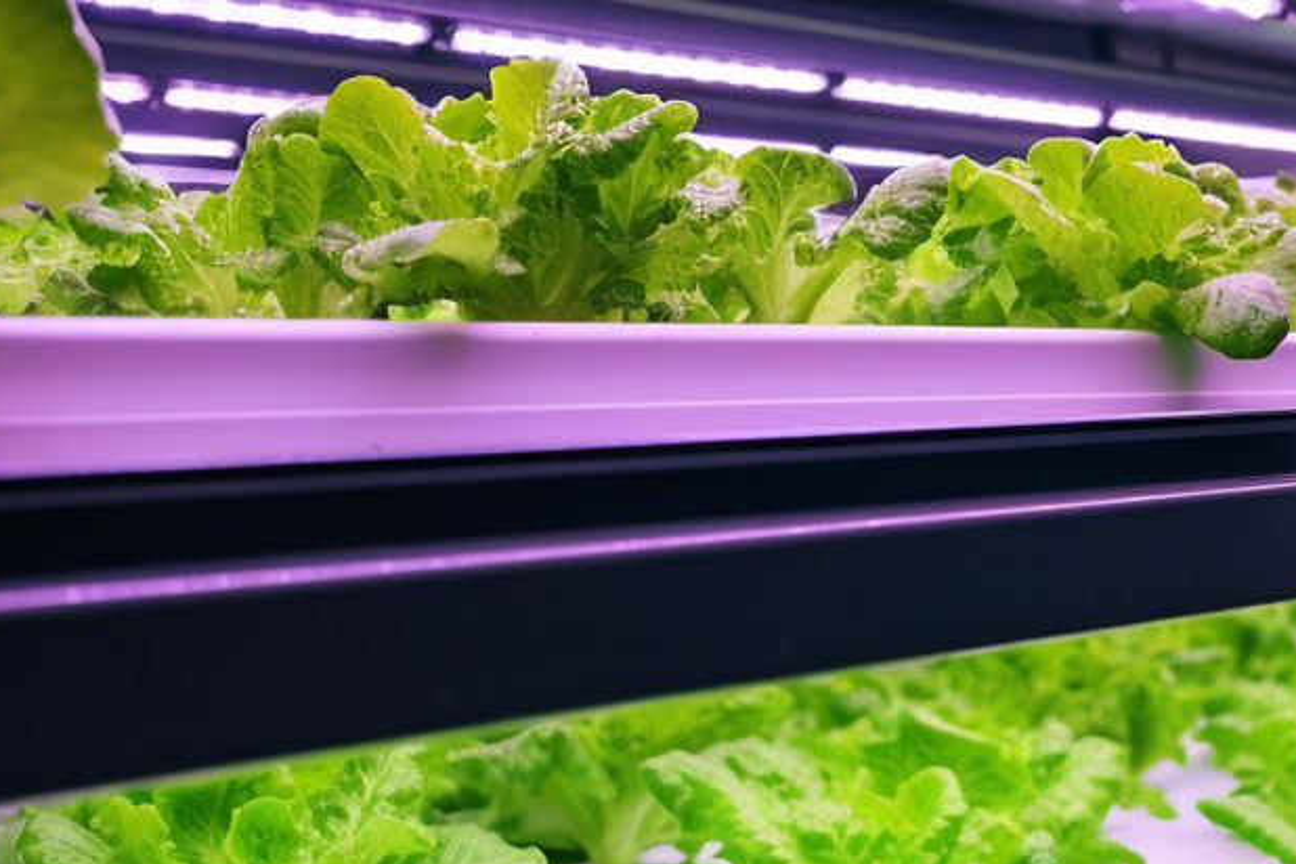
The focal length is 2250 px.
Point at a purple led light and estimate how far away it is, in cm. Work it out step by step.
Pixel: (967, 103)
Opposite edges: (833, 89), (1099, 118)
Span in the image = √((1099 − 833)² + (118 − 89)²) = 268 px
Real span ≈ 31.8 cm
Depth = focal length × real span / span in the image = 2250 × 31.8 / 268 = 267.0 cm
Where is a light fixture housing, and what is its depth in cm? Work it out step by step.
Pixel: (638, 61)
Opposite edges: (454, 36), (823, 82)
Span in the image = √((823 − 454)² + (82 − 36)²) = 372 px
Real span ≈ 39.8 cm
Depth = focal length × real span / span in the image = 2250 × 39.8 / 372 = 240.7 cm
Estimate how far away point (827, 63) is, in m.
2.59
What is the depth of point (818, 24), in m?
2.62
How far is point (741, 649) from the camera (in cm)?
129.2
